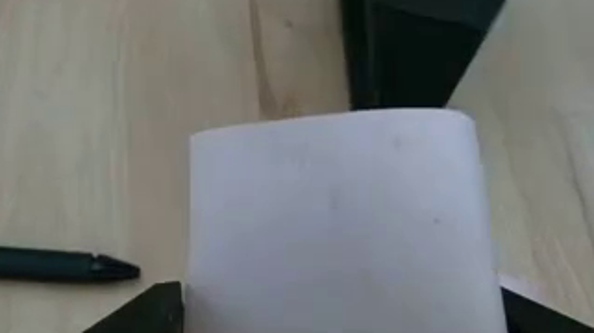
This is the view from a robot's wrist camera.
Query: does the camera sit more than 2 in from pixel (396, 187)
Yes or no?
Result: yes
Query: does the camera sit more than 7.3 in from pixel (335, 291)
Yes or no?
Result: no
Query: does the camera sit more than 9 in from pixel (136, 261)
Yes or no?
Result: no
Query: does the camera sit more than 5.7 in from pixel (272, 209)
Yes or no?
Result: no
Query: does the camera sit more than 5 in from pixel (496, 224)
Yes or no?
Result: yes
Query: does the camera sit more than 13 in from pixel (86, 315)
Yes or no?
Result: no
